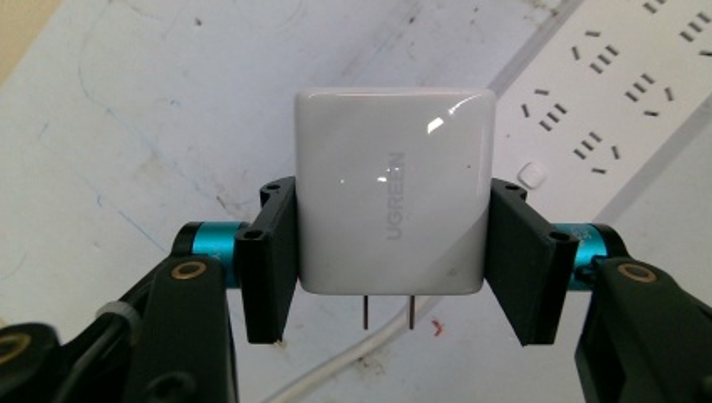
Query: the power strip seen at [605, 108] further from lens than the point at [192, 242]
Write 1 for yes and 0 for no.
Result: 1
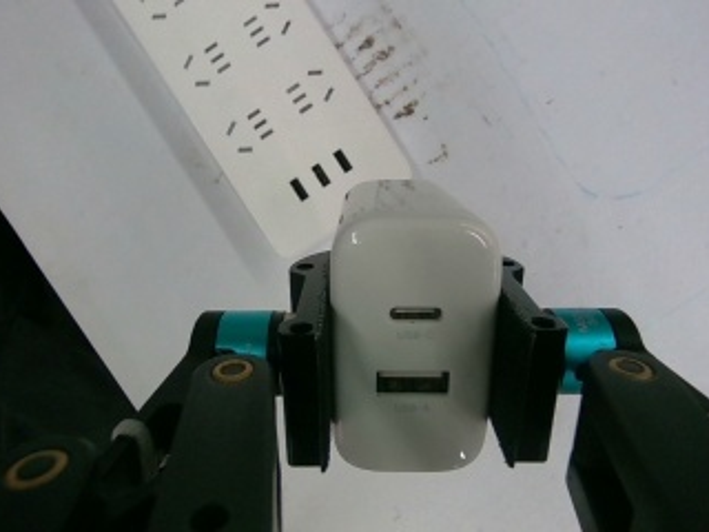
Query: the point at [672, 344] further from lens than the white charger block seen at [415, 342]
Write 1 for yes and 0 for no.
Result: 1
